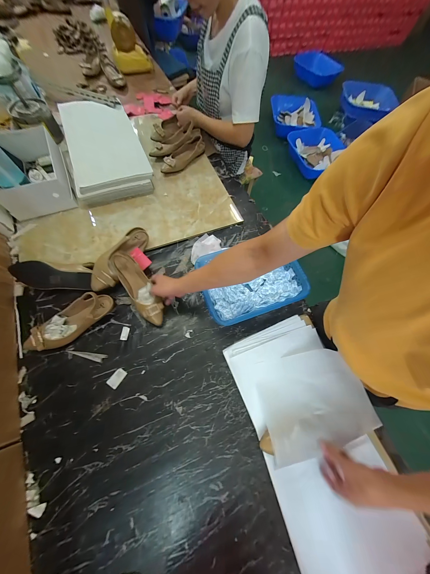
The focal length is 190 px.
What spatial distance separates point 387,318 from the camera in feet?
0.836

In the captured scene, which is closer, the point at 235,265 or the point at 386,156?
the point at 386,156

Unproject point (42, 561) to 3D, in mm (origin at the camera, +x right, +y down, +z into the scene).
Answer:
(-379, 602, 418)

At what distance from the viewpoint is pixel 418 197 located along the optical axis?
166 millimetres

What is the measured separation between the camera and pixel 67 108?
2.896ft

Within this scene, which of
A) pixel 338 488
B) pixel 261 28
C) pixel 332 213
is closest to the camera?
pixel 332 213

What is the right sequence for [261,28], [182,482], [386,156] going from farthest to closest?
[261,28]
[182,482]
[386,156]

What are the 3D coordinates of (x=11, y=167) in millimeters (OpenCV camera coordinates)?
(-639, -374, 599)

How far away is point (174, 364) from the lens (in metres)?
0.582

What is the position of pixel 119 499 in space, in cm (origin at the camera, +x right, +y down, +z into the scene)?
(-23.2, 51.6, 46.3)

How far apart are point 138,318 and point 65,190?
0.547 meters

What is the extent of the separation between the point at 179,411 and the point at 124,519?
0.807 ft

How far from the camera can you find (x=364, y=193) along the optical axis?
19.1cm

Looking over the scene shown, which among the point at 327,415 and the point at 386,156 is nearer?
the point at 386,156

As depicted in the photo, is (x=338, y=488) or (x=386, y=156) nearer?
(x=386, y=156)

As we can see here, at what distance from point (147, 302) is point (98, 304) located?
156 millimetres

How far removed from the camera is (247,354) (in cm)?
56.3

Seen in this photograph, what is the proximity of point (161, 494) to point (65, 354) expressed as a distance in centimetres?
45.5

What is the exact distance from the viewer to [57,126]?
897mm

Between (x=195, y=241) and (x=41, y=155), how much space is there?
754 mm

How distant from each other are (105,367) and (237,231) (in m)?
0.661

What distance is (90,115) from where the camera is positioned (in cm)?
91.2

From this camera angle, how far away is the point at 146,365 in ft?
1.891
